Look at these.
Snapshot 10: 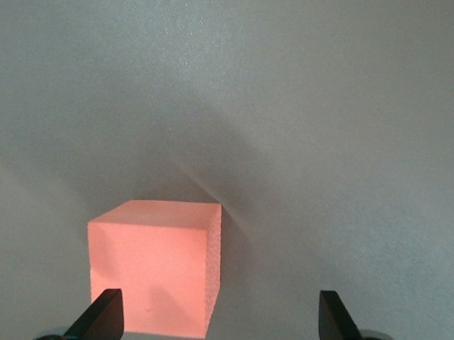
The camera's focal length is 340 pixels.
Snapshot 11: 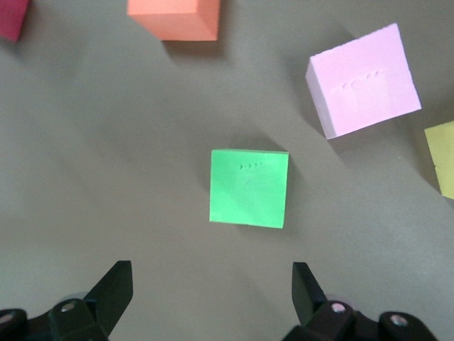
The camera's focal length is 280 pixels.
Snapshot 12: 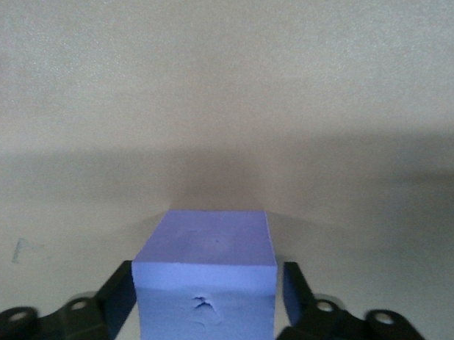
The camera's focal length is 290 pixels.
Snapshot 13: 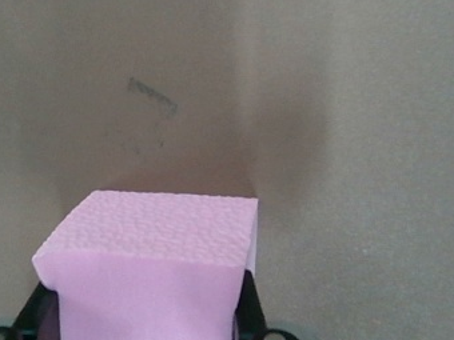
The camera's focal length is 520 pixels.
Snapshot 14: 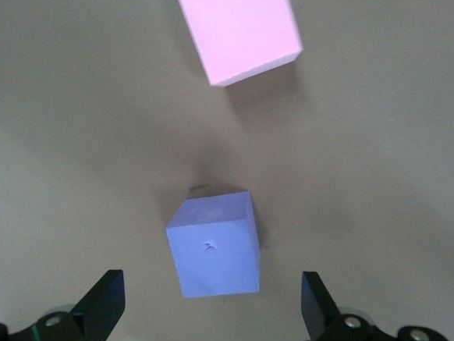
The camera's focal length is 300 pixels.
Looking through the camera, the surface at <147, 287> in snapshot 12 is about one hundred sixteen millimetres away.
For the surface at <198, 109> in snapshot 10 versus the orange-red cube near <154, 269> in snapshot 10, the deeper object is the surface at <198, 109> in snapshot 10.
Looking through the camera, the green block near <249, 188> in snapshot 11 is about two hundred twenty-two millimetres away.
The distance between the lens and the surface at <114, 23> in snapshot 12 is one hundred fifty millimetres.
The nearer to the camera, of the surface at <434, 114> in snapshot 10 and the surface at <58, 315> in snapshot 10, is the surface at <434, 114> in snapshot 10.
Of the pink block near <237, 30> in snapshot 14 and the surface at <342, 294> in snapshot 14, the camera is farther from the surface at <342, 294> in snapshot 14.
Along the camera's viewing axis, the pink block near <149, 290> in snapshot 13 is one hundred thirty-two millimetres out.
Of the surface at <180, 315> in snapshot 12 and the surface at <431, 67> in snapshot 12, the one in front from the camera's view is the surface at <180, 315> in snapshot 12.
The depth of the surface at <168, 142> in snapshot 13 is one hundred eighty-six millimetres.
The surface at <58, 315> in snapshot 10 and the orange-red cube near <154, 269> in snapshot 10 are one hundred twenty-nine millimetres apart.
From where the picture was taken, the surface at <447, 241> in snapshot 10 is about two hundred eighteen millimetres away.
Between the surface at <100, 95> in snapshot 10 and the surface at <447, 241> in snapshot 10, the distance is two hundred fifty-three millimetres.
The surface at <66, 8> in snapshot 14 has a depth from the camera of two hundred forty-four millimetres.
